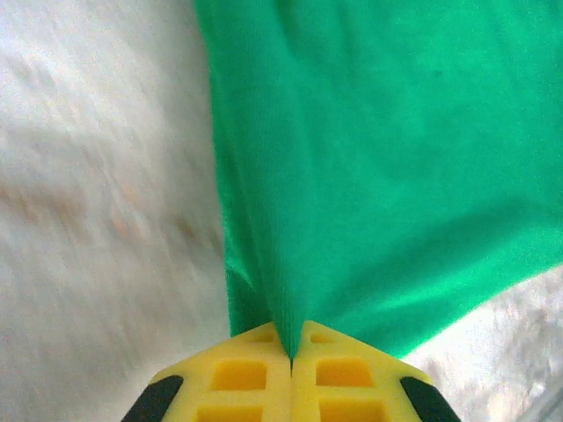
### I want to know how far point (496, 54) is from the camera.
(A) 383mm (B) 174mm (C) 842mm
(B)

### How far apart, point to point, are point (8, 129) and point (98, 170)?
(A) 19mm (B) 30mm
(A)

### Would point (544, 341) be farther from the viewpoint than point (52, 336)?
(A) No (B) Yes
(B)

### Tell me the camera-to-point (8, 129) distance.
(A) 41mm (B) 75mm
(B)

